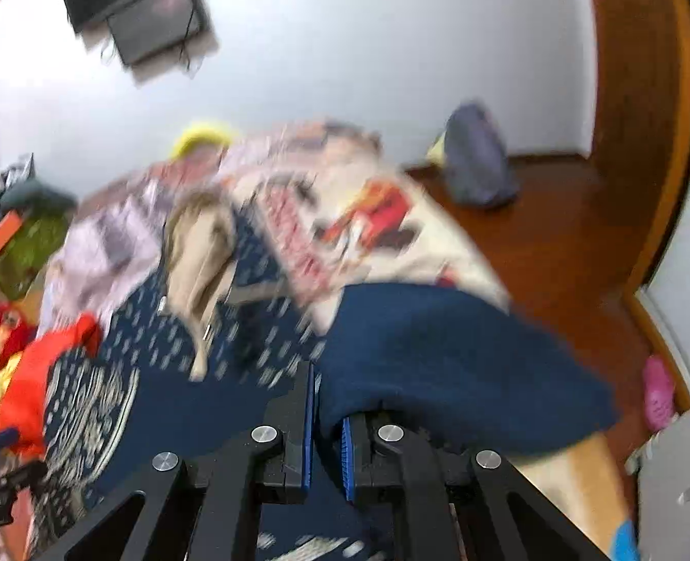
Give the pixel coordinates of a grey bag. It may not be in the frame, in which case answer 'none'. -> column 478, row 156
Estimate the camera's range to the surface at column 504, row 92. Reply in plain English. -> Looking through the camera, the surface at column 504, row 92 is about 48.0 inches away.
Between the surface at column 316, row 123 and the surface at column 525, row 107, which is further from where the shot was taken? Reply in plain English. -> As for the surface at column 525, row 107 and the surface at column 316, row 123, the farther away is the surface at column 525, row 107.
